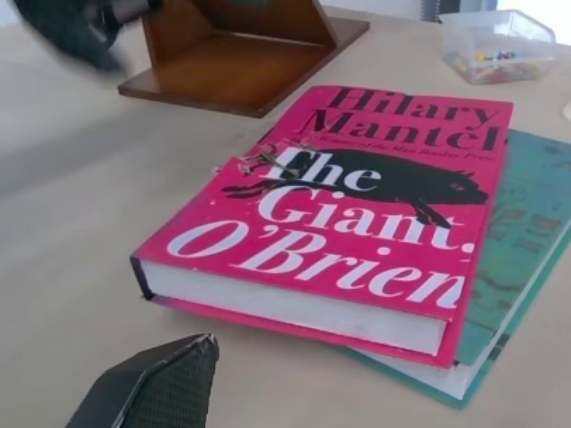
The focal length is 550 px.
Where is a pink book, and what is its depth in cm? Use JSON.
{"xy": [339, 235], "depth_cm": 27.9}
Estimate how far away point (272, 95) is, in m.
0.509
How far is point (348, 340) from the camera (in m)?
0.264
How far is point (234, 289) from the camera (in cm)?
26.4
